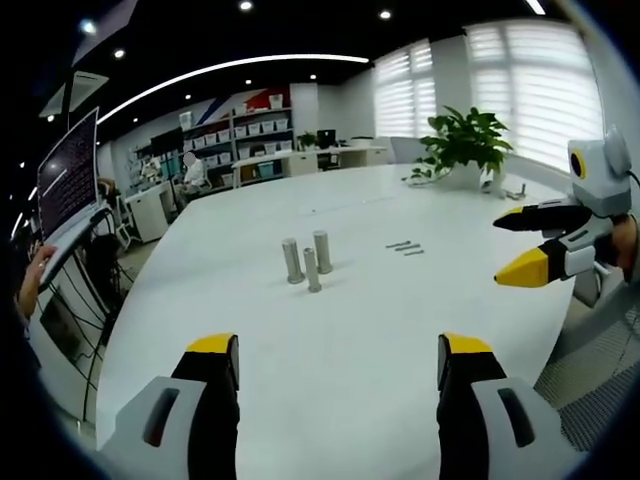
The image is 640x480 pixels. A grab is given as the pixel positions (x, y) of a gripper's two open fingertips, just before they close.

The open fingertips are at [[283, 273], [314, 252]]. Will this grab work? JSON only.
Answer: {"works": false, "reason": "blocked"}

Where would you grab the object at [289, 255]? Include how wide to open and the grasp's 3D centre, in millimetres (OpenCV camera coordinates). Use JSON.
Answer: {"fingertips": [[277, 271], [306, 249]], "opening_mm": 64, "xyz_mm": [-58, 22, 302]}

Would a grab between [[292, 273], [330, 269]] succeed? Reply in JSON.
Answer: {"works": true}

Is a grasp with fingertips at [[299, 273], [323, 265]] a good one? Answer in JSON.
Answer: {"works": true}

